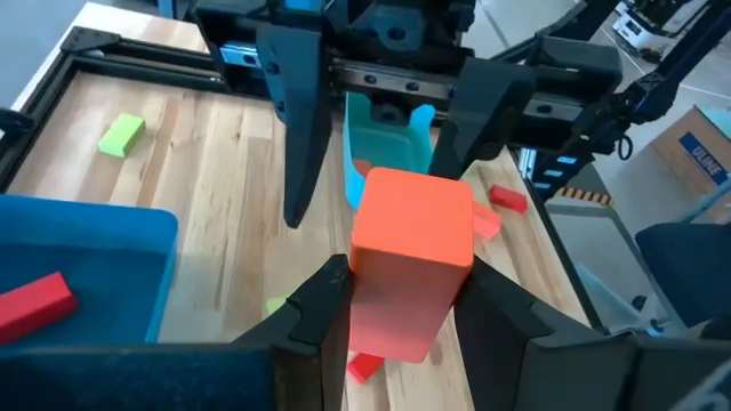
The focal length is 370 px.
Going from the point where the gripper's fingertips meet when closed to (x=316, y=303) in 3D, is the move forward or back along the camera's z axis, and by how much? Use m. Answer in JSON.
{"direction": "back", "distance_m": 0.036}

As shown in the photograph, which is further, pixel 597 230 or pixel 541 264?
pixel 597 230

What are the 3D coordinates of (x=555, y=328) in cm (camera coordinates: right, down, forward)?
(3.3, 2.1, 6.5)

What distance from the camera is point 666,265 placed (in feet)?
3.83

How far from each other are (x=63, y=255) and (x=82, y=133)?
179mm

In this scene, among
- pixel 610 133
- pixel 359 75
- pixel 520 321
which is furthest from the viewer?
pixel 610 133

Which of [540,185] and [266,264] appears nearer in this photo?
[266,264]

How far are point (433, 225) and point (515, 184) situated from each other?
2.048ft

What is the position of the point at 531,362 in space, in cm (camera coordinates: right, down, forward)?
(2.7, 2.5, 6.0)

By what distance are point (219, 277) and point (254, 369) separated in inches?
16.01

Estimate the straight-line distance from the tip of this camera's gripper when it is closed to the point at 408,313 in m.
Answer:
0.01

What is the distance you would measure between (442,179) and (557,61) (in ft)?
0.34

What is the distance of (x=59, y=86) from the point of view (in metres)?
0.49

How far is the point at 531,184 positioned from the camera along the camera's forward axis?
67.8cm

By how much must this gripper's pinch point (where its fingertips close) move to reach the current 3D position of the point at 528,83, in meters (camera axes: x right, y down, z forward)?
(0.059, -0.073, 0.049)

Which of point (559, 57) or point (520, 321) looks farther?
point (559, 57)

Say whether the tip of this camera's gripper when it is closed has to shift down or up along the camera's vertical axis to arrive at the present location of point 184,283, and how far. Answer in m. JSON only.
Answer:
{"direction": "down", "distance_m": 0.061}

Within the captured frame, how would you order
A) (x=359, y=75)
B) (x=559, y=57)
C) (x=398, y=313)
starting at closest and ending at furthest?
(x=398, y=313) < (x=559, y=57) < (x=359, y=75)

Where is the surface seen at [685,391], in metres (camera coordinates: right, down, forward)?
(0.031, 0.018, 0.036)

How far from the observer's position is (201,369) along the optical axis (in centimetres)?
3.4

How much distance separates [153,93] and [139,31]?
15.7 cm

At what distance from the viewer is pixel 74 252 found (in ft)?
1.24

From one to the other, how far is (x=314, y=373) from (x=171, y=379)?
3.0 cm

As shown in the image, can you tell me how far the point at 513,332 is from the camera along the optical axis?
0.07 m

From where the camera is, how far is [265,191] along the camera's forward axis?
49.6 cm

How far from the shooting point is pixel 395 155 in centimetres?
60.9

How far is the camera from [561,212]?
2184 millimetres
